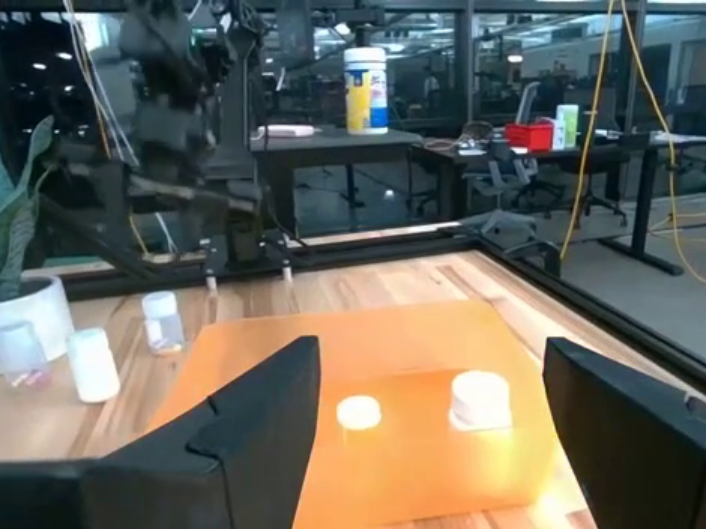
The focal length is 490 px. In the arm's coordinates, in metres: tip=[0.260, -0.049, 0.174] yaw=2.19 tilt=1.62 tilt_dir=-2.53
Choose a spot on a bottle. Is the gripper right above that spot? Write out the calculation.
Bottle: at (89, 347)
Spot straight below the gripper: below the image
Error right in the image ~ -0.284 m
Error up in the image ~ 0.286 m
Image right, in the arm's axes = (cos(yaw), sin(yaw)) = (cos(2.19), sin(2.19)) = (-0.580, 0.814)
Image up, in the arm's axes = (-sin(yaw), cos(yaw)) = (-0.814, -0.580)
Move = error right * image right + error up * image up = -0.284 * (-0.580, 0.814) + 0.286 * (-0.814, -0.580) = (-0.068, -0.397) m
Goal = tip + move = (0.260, -0.049) + (-0.068, -0.397) = (0.192, -0.446) m
Length of the move = sqrt((-0.068)**2 + (-0.397)**2) = 0.403 m
Lined up (within 0.02 m)? 0.403 >= 0.02, so no
